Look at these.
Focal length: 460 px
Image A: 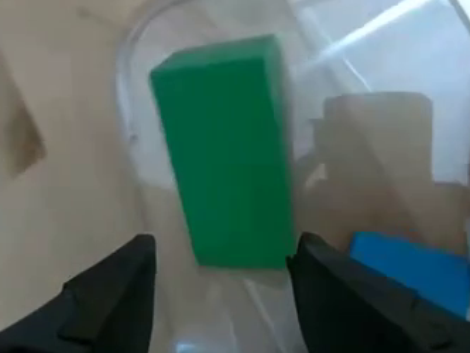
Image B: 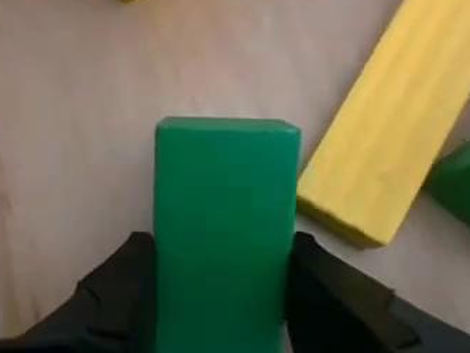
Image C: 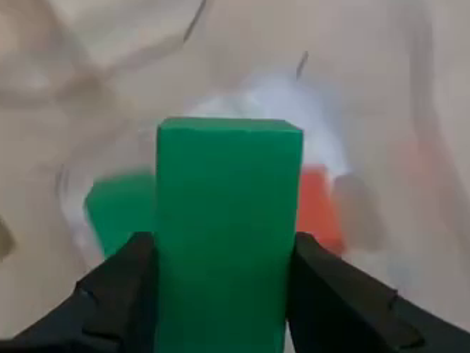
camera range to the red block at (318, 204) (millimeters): 204
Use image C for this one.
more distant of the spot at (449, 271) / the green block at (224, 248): spot at (449, 271)
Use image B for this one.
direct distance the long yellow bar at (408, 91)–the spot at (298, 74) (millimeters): 27
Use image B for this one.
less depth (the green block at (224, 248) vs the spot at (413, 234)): green block at (224, 248)
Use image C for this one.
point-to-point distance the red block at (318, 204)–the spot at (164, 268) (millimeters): 121
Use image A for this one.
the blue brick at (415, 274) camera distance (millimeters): 117
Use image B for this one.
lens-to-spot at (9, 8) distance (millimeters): 117
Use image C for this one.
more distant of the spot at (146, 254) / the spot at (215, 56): spot at (215, 56)
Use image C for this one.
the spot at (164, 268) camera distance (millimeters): 94
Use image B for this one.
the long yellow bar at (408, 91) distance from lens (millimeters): 108
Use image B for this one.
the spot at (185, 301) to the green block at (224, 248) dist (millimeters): 14
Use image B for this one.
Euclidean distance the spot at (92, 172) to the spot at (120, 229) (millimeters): 16
